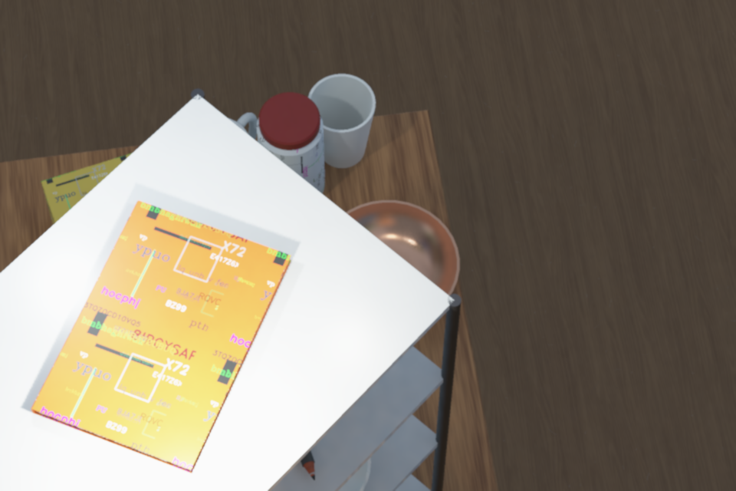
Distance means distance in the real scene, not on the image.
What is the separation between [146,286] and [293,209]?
5.86 inches

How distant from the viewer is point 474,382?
2.33m

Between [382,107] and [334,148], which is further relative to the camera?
[382,107]

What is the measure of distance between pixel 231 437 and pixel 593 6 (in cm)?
201.2

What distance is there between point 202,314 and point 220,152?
0.543ft

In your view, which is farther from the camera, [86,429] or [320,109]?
[320,109]

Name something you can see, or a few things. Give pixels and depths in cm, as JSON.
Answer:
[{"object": "jar", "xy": [294, 135], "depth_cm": 229.3}]

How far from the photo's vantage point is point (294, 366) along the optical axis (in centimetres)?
180.9

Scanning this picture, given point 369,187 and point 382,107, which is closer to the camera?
point 369,187

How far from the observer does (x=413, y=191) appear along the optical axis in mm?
2435

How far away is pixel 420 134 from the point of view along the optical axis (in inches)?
97.21

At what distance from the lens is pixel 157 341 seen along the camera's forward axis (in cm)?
180.8

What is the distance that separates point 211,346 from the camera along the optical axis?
5.927 feet

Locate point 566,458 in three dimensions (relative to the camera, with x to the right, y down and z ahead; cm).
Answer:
(30.4, 32.5, 326.6)

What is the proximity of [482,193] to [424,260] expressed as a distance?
110.0 centimetres

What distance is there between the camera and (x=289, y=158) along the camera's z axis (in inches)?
90.92

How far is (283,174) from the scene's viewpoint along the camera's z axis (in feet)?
6.22

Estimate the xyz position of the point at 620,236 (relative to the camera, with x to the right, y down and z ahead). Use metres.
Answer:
(0.406, -0.014, 3.442)
